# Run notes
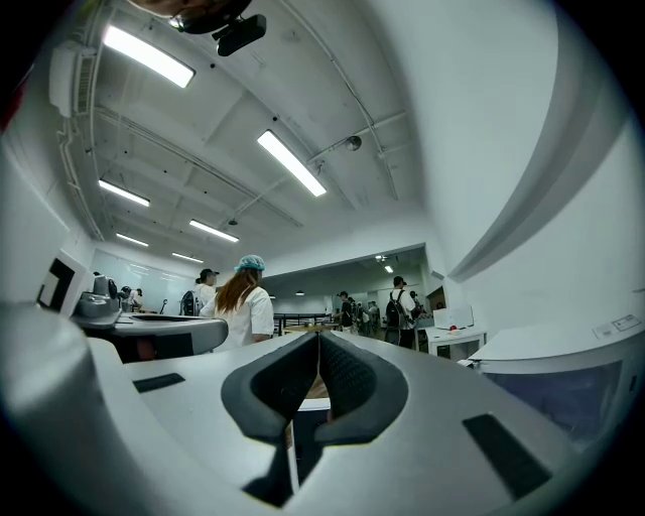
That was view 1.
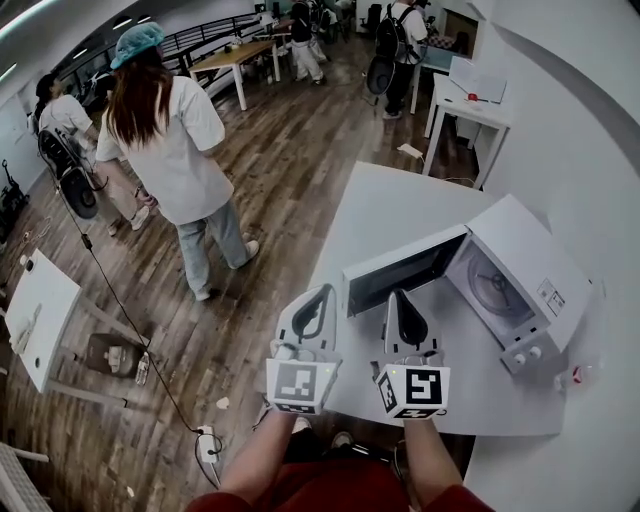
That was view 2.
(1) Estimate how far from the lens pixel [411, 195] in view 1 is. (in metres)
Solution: 2.54
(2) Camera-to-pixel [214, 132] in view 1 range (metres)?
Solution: 1.59
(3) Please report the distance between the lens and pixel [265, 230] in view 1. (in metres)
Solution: 4.46
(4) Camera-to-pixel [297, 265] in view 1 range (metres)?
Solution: 3.70
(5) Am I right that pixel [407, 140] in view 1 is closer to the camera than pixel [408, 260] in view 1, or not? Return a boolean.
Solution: True
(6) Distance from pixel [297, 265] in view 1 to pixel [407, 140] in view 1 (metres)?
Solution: 3.25
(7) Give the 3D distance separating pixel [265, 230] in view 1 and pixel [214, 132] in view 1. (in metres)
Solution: 3.06
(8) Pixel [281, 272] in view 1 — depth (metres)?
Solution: 3.95
